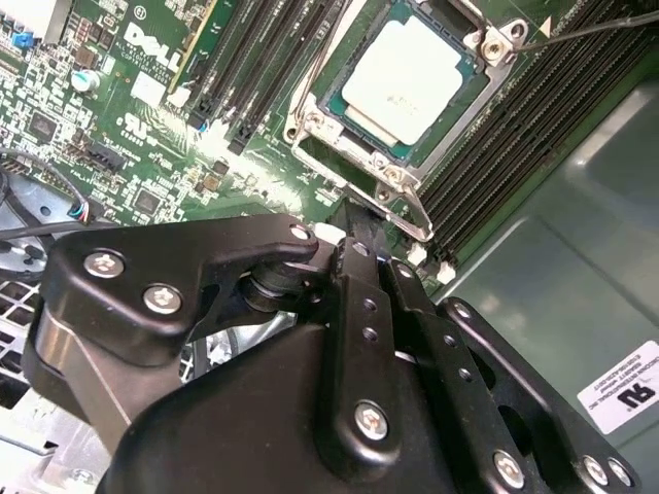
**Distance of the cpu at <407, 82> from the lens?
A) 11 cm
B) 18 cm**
B) 18 cm

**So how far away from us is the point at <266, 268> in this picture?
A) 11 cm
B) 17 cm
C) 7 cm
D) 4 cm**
A) 11 cm

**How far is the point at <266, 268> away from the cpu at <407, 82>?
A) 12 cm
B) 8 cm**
A) 12 cm

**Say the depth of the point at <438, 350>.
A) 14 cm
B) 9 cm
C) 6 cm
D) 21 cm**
B) 9 cm

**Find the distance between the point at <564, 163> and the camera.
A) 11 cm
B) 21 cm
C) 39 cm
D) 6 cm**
B) 21 cm

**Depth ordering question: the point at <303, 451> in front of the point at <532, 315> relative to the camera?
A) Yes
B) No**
A) Yes

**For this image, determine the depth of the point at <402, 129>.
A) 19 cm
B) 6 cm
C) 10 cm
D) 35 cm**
A) 19 cm

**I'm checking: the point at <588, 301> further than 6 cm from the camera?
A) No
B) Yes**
B) Yes

